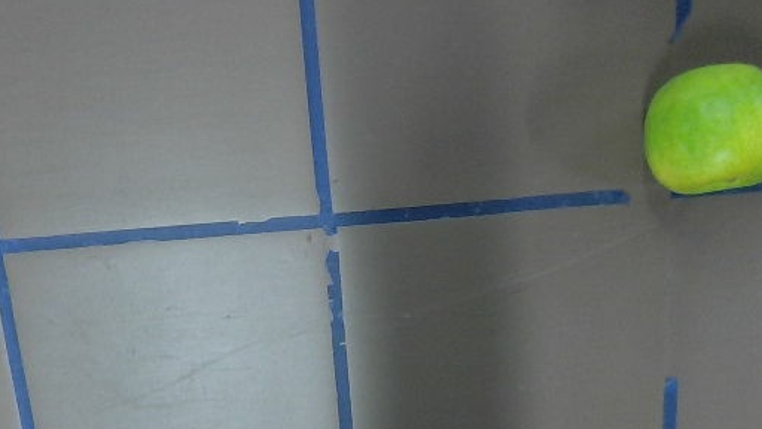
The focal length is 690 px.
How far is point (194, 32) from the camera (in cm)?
45.5
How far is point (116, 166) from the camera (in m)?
0.477
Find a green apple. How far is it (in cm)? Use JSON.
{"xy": [715, 116], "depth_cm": 39.7}
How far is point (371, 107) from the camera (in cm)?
46.4
